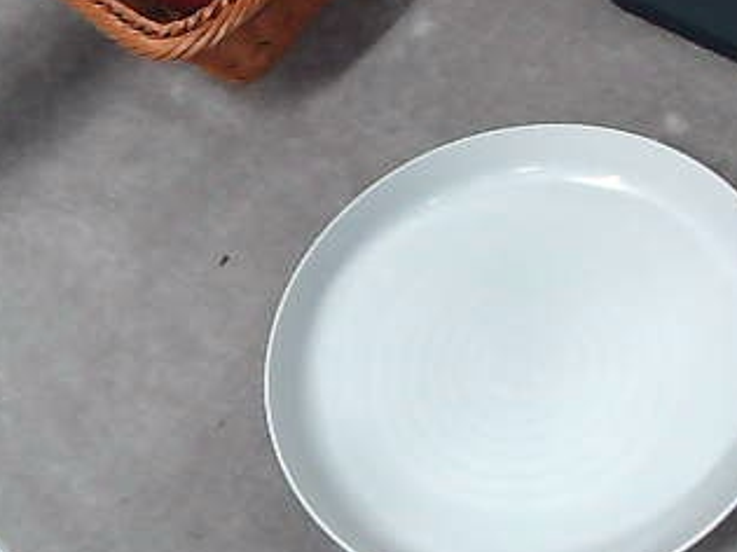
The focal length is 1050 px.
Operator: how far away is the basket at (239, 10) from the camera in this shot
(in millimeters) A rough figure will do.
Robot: Approximately 437 millimetres.
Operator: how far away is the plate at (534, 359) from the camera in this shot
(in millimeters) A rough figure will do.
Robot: Approximately 384 millimetres.
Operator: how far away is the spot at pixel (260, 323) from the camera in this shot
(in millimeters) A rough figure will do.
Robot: Approximately 433 millimetres.
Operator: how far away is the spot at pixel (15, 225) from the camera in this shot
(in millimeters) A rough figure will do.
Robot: Approximately 503 millimetres.
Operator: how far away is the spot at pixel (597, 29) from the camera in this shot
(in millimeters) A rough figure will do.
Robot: Approximately 453 millimetres.
